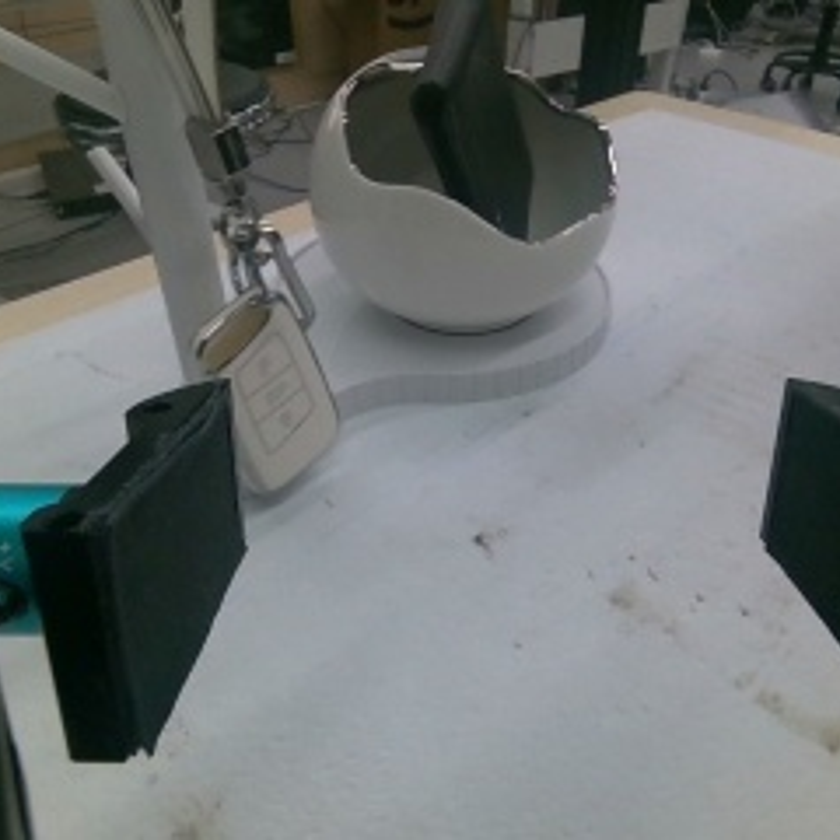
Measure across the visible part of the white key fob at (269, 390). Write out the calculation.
Real span ≈ 6.7 cm
Edge pixels: (237, 299), (299, 474)
Span in the image = √((299 - 237)² + (474 - 299)²) = 186 px
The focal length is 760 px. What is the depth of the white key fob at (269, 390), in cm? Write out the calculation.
Distance = focal length × real span / span in the image = 760 × 6.7 / 186 = 27.4 cm
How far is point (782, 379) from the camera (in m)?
0.35
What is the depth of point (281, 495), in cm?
28.5
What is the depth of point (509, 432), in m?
0.32
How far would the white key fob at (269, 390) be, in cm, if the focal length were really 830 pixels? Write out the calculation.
Distance = focal length × real span / span in the image = 830 × 6.7 / 186 = 29.9 cm
